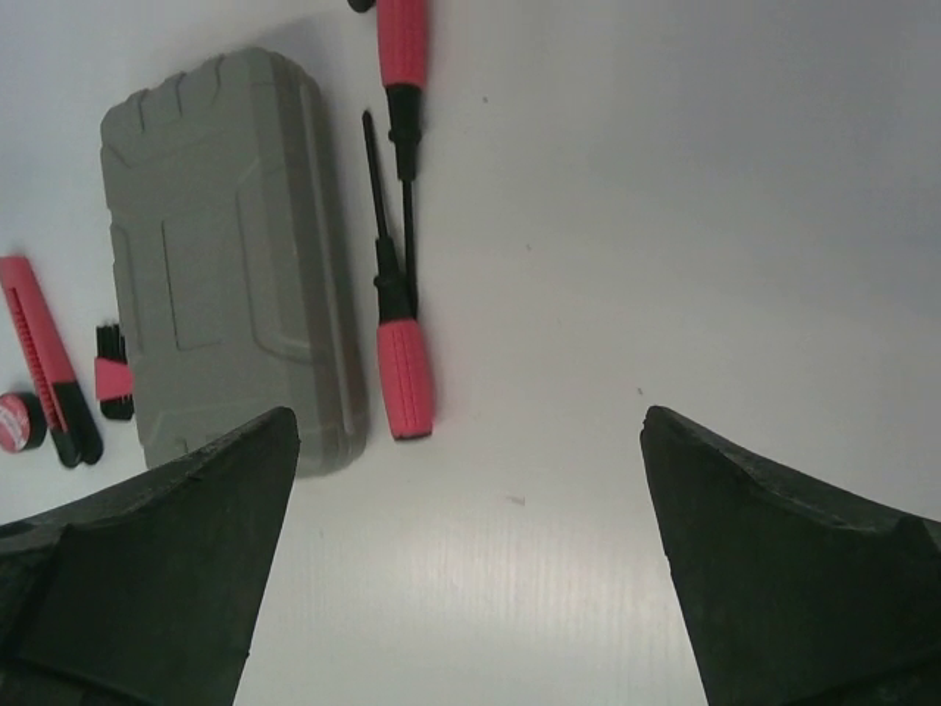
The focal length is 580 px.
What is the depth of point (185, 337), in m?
0.28
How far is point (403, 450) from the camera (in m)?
0.29
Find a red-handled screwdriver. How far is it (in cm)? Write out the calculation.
Location: (400, 341)
Opposite edges: (368, 112), (414, 439)
Size in pixels = √((414 − 368)² + (439 − 112)²) = 330 px
Actual size ≈ 16.1 cm
Depth = focal length × actual size / size in pixels = 580 × 16.1 / 330 = 28.3 cm
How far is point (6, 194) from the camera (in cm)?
40.1
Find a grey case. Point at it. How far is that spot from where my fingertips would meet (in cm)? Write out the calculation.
Where the fingertips would meet: at (467, 417), depth ≈ 14.9 cm
Grey case: at (233, 275), depth ≈ 26.2 cm
Ahead = object depth − fingertip depth = 26.2 − 14.9 = 11.3 cm
Right of the fingertips ≈ -10.9 cm
Down from the fingertips ≈ -5.2 cm
Distance = √(ahead² + right² + down²) = √(11.3² + (-10.9)² + (-5.2)²) = 16.5 cm
